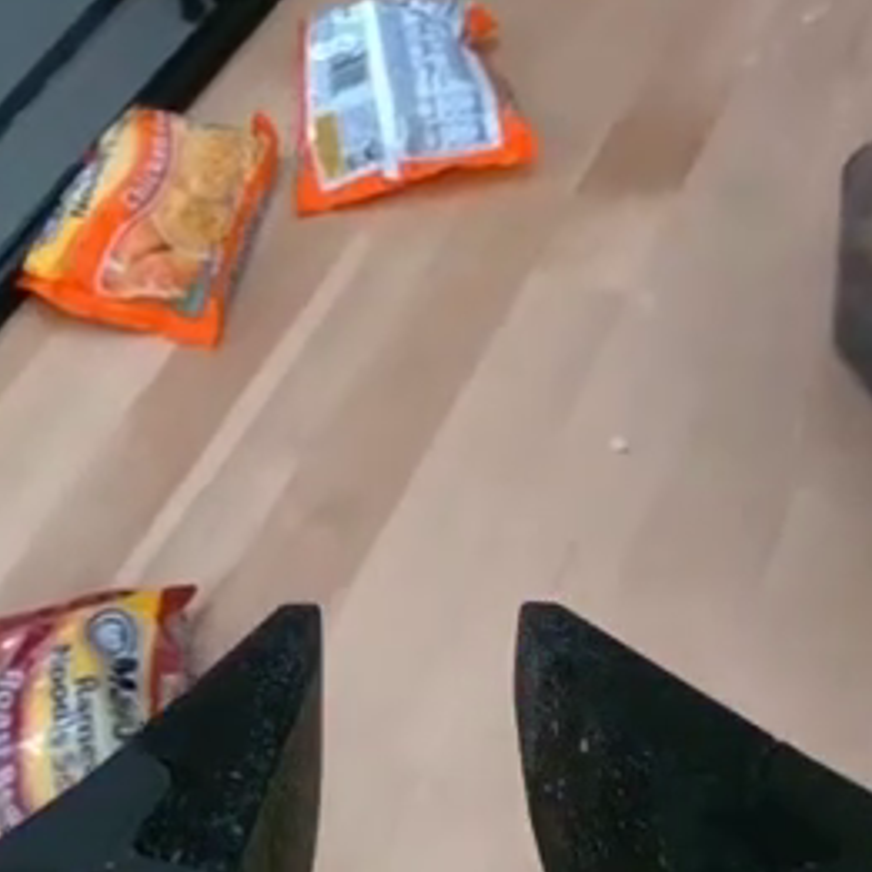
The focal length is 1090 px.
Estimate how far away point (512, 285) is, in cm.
50.6
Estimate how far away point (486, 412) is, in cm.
46.6
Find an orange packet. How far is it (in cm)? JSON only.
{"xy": [145, 242], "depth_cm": 52.7}
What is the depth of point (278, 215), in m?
0.567
